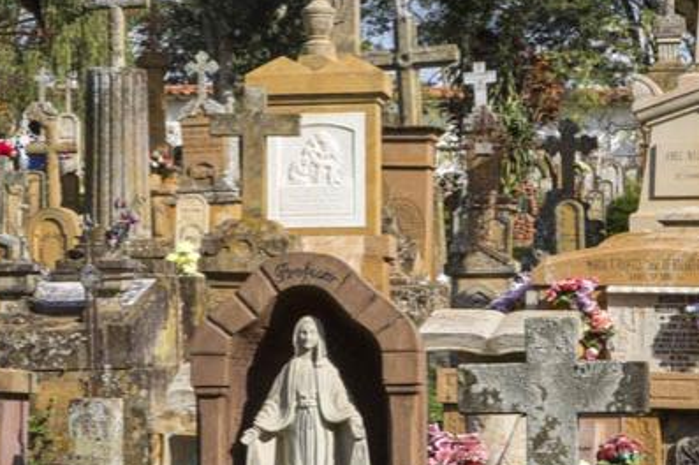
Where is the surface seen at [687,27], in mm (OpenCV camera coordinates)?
(5837, -3547, 35841)

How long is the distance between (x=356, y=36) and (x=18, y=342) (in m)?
4.03

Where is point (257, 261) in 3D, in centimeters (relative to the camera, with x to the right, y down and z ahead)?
(-65, 21, 1452)

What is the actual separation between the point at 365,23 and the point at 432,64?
1512cm

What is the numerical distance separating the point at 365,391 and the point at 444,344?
2168 millimetres

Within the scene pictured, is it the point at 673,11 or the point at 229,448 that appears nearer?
the point at 229,448

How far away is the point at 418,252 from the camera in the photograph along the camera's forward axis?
22.1 m

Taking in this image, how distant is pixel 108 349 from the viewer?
16.2 m

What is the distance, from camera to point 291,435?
352 inches

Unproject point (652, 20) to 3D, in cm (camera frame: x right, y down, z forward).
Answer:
(598, -420, 4097)

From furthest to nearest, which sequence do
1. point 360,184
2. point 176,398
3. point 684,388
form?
point 360,184 → point 684,388 → point 176,398

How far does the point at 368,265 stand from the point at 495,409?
26.6 feet

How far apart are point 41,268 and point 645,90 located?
625cm

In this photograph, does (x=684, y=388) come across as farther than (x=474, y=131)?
No

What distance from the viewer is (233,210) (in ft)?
76.1

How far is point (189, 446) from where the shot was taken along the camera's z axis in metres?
11.4

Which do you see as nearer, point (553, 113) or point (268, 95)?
point (268, 95)

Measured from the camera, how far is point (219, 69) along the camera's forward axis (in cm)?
3529

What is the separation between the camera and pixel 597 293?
14.7 meters

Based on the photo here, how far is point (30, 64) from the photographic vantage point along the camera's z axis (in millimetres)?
41960

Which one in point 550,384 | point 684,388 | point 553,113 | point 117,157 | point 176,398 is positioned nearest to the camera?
point 550,384

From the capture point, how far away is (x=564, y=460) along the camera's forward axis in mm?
7346

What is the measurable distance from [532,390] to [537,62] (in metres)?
28.4
